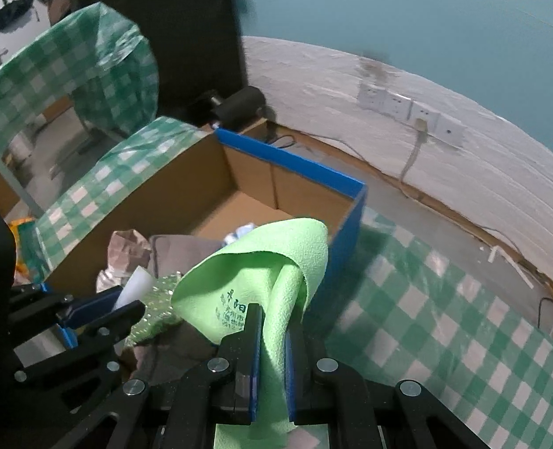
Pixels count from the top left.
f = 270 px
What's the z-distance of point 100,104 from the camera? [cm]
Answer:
57.1
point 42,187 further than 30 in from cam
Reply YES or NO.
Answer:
YES
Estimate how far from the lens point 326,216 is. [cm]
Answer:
33.3
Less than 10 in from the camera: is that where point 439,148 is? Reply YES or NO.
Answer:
NO
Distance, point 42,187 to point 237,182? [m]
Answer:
1.483
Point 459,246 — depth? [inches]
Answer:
29.5
